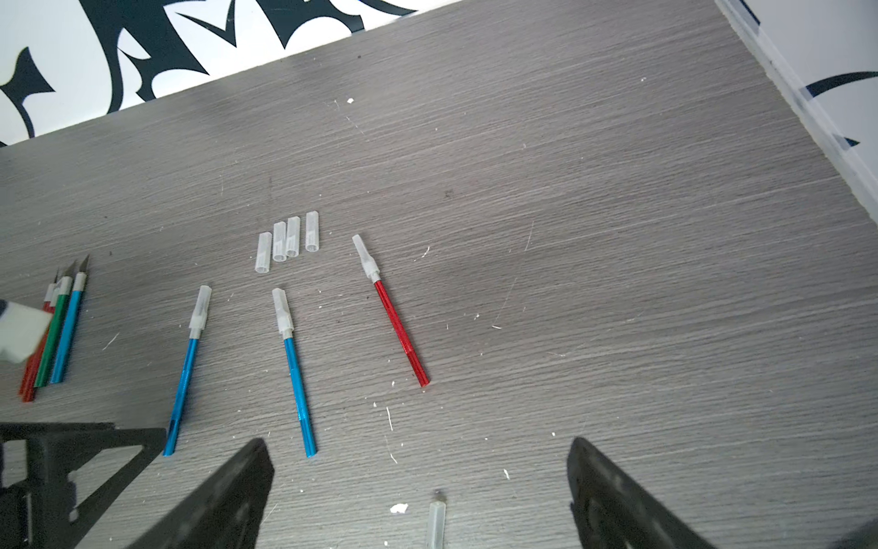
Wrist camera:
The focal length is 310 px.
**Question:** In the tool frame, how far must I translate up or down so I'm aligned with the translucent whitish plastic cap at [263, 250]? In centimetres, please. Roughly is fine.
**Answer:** The gripper should go 3 centimetres down.

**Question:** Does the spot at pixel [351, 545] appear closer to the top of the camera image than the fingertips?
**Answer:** No.

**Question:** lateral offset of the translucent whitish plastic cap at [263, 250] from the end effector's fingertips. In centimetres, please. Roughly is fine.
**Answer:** Close to 17 centimetres to the left.

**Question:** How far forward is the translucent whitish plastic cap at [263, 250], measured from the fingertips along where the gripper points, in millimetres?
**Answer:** It's 232 millimetres.

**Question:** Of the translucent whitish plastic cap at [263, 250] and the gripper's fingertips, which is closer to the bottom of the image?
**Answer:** The gripper's fingertips are nearer the bottom of the image than the translucent whitish plastic cap at [263, 250].

